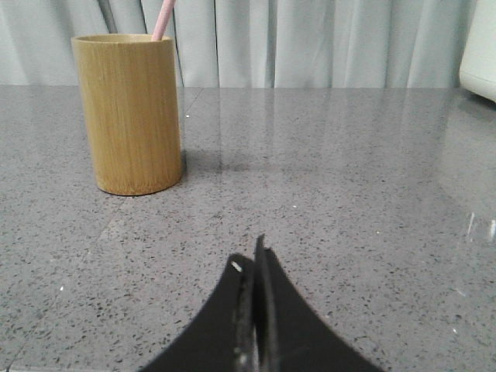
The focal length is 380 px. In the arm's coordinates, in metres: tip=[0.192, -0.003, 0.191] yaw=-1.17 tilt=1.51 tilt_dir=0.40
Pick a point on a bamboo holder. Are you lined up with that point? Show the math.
Bamboo holder: pixel (132, 112)
Going straight down, the gripper lands: below the image
Error right in the image ≈ -0.096 m
Error up in the image ≈ 0.212 m
Image right, in the arm's axes = (cos(yaw), sin(yaw)) = (cos(-1.17), sin(-1.17)) = (0.390, -0.921)
Image up, in the arm's axes = (-sin(yaw), cos(yaw)) = (0.921, 0.390)
Move = error right × image right + error up × image up = -0.096 × (0.390, -0.921) + 0.212 × (0.921, 0.390) = (0.158, 0.171) m
Goal = tip + move = (0.192, -0.003) + (0.158, 0.171) = (0.350, 0.168) m
Length of the move = √(0.158² + 0.171²) = 0.233 m
Lined up (within 0.02 m)? 0.233 ≥ 0.02, so no
